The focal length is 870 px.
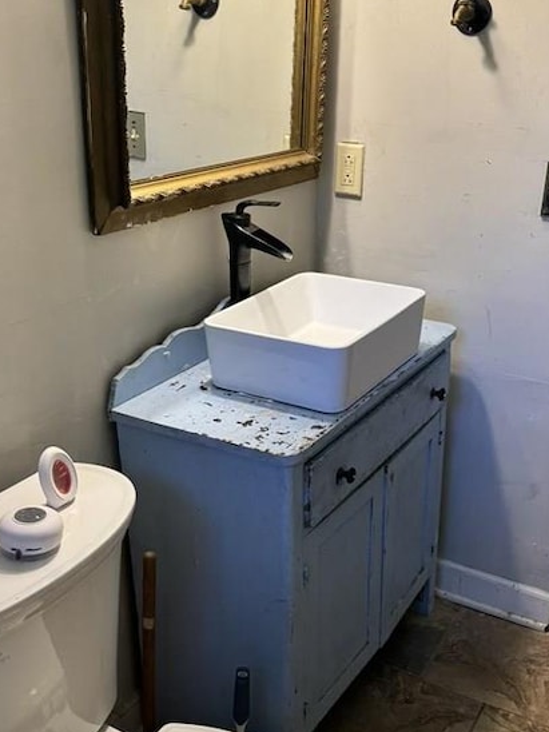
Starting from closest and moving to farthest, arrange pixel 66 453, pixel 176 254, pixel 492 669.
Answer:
1. pixel 66 453
2. pixel 176 254
3. pixel 492 669

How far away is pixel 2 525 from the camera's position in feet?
3.78

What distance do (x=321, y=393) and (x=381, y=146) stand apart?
75cm

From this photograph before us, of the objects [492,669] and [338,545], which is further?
[492,669]

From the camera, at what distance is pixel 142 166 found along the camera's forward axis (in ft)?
5.11

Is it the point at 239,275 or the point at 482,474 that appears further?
the point at 482,474

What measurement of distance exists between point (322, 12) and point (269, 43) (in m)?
0.15

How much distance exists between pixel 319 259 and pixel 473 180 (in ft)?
1.42

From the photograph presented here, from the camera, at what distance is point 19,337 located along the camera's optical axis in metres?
1.37

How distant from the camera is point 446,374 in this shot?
1.96 metres

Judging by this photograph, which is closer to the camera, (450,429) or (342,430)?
(342,430)

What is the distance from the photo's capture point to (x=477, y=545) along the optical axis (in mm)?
2174

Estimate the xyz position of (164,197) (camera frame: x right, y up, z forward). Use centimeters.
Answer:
(-19, 30, 157)

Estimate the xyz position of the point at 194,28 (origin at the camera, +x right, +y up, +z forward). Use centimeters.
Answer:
(-15, 62, 166)

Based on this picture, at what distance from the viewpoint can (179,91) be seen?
5.37 ft

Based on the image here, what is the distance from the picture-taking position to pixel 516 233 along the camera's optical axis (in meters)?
1.89

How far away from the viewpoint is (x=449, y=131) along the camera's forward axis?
190 cm

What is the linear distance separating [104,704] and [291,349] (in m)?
0.64

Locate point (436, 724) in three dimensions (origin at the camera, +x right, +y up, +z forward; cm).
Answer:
(35, -78, 183)

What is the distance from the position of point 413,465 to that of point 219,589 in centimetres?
55

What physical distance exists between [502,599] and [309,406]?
981 mm

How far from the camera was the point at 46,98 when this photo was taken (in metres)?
1.34

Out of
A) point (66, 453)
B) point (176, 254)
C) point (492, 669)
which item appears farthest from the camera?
point (492, 669)
